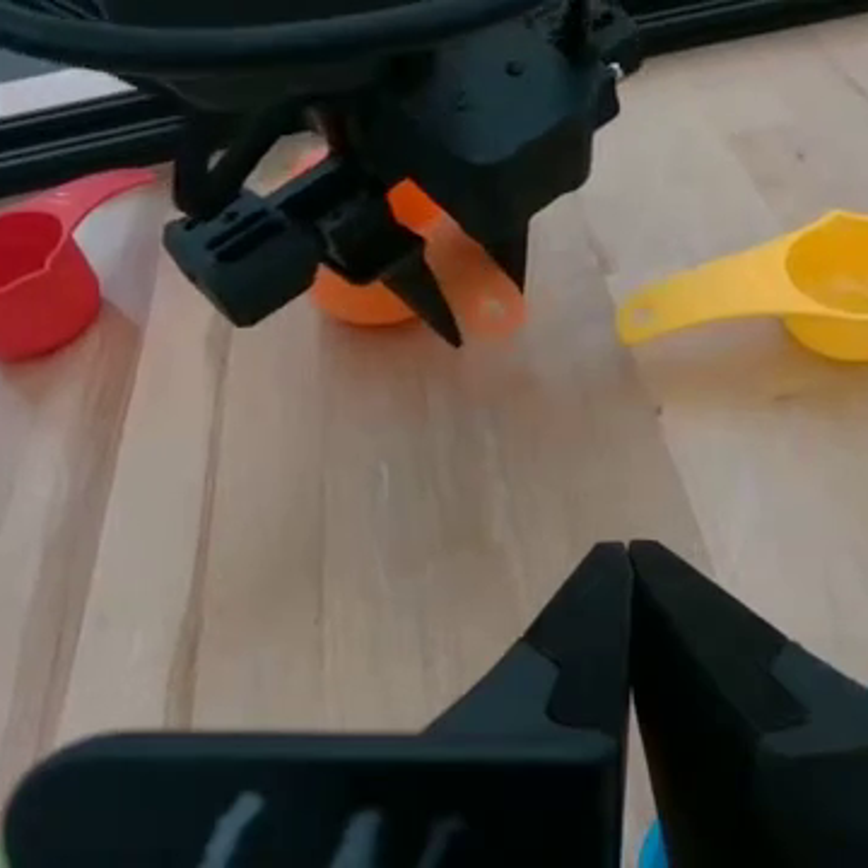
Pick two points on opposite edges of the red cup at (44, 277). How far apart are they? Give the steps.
Real span: about 7.7 cm
Opposite edges: (14, 207), (71, 341)
Span in pixels = sqrt((71 - 14)^2 + (341 - 207)^2) = 146 px
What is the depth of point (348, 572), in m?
0.29
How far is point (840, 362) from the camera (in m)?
0.32
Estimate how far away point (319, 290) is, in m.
0.36
